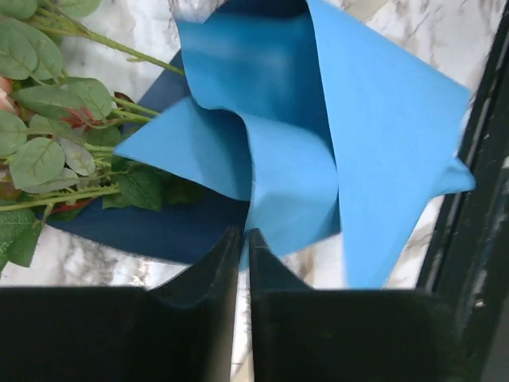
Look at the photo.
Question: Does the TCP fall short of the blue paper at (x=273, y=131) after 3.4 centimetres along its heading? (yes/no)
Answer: yes

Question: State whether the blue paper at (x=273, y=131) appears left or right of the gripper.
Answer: The answer is right.

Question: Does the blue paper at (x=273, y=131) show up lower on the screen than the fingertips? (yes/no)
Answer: No.

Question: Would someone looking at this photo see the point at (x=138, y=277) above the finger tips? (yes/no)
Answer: No.

